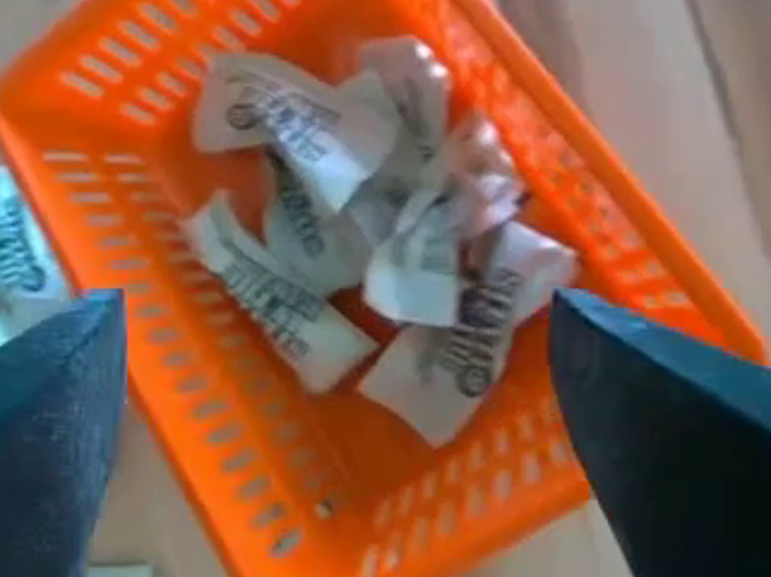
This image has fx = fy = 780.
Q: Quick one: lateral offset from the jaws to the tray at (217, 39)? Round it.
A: It's 3 centimeters left.
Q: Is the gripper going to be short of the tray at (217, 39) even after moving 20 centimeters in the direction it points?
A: No
